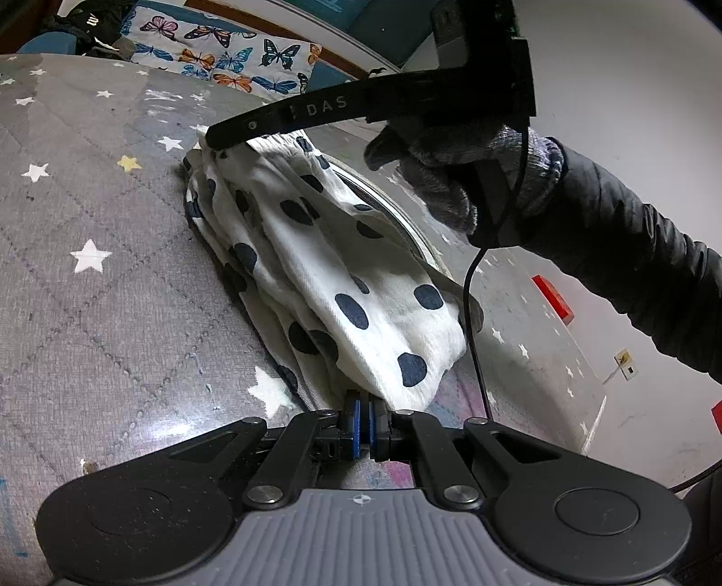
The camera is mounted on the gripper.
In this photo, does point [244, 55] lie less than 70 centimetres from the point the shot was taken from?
no
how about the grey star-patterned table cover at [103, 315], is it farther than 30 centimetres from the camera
no
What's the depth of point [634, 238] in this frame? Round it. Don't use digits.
nineteen centimetres
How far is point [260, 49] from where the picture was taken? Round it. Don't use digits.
one hundred twenty-nine centimetres
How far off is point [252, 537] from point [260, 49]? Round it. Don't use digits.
one hundred ninety-nine centimetres
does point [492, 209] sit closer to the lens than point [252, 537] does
no
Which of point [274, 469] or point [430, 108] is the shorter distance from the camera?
point [274, 469]
